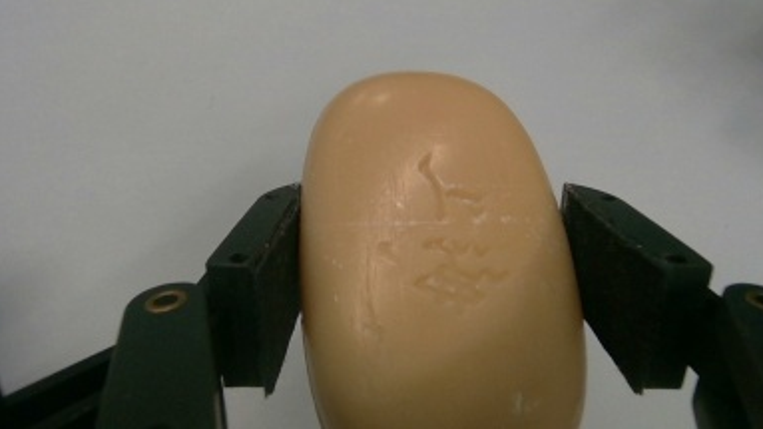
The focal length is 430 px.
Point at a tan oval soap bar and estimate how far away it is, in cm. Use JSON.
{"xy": [445, 342], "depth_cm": 7.4}
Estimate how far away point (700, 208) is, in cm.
19.7
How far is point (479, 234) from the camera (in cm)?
8.3
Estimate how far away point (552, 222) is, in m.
0.09
